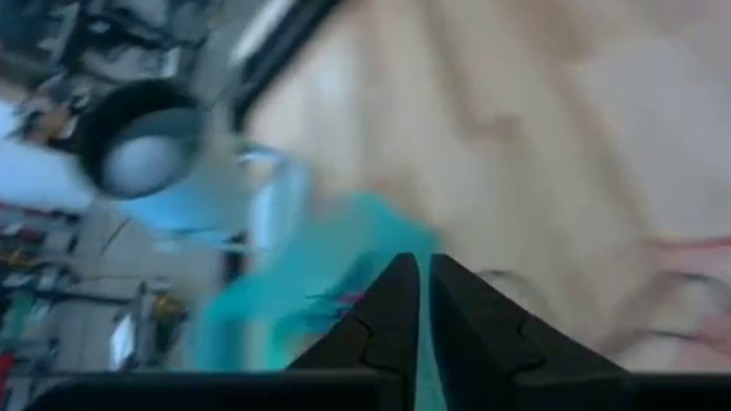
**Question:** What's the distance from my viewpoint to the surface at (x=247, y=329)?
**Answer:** I'd say 474 millimetres.

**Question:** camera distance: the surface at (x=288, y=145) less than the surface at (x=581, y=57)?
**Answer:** no

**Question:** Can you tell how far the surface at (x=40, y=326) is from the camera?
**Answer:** The depth is 3676 millimetres.

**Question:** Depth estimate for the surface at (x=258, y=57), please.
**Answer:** Approximately 647 millimetres.

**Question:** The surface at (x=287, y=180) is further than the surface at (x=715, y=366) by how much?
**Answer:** I'd say 307 millimetres.

